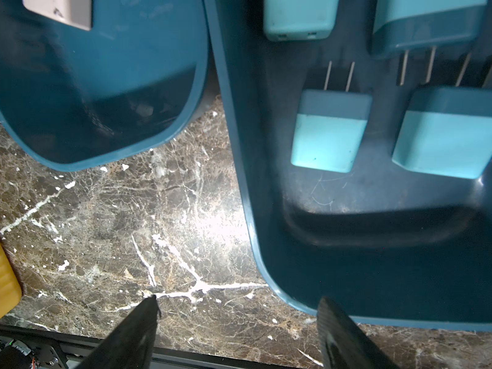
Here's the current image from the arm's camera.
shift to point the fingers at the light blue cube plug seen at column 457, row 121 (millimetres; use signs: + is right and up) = (123, 68)
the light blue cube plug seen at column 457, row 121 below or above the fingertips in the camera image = above
